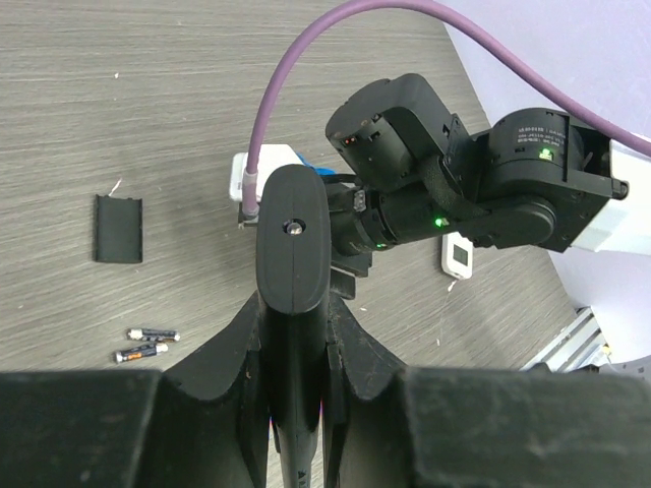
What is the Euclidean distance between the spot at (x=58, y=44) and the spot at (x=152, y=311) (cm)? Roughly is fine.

27cm.

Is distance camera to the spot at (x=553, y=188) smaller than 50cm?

Yes.

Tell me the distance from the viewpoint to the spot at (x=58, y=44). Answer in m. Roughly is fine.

0.40m.

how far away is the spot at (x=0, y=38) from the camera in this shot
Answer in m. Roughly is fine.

0.37m.

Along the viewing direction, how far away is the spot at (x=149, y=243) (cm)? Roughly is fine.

40cm.

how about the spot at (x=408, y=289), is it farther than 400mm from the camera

Yes.

